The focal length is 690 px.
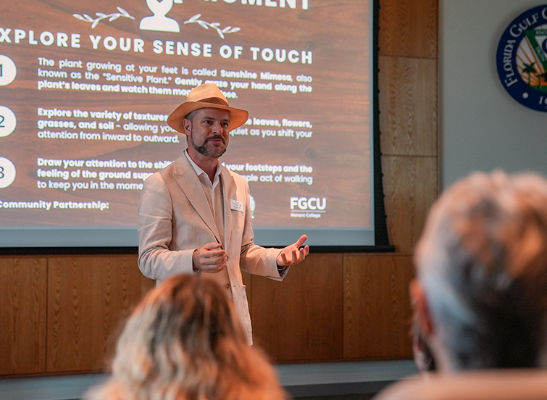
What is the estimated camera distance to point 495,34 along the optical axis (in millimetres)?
5264

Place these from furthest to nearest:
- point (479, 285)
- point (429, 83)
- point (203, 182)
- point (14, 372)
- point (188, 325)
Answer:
point (429, 83)
point (14, 372)
point (203, 182)
point (188, 325)
point (479, 285)

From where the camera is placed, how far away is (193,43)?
4.67 m

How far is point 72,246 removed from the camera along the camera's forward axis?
4.45 meters

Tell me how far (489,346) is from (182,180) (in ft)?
7.94

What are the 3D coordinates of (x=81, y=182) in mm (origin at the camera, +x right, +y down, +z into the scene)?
(-1221, -114, 4457)

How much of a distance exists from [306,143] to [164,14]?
130cm

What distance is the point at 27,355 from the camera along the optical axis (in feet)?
14.3

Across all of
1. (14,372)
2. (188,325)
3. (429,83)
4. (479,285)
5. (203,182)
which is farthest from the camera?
(429,83)

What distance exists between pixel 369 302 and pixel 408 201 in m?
0.80

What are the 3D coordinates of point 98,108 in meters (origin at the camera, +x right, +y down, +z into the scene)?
(-1.13, -0.59, 4.51)

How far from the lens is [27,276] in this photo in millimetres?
4341

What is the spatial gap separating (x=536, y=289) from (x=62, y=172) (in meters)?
4.02

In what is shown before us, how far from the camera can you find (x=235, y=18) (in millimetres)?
4765

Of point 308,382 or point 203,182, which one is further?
point 308,382

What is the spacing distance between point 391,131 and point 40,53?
2.46 m

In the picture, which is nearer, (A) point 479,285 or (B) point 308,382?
(A) point 479,285

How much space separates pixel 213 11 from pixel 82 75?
0.98m

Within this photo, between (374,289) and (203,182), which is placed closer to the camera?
(203,182)

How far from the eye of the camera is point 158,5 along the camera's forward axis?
15.1 feet

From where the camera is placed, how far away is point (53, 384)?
449cm

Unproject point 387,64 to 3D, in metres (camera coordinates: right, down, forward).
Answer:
(0.84, -1.01, 5.06)

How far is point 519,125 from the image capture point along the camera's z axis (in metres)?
5.26
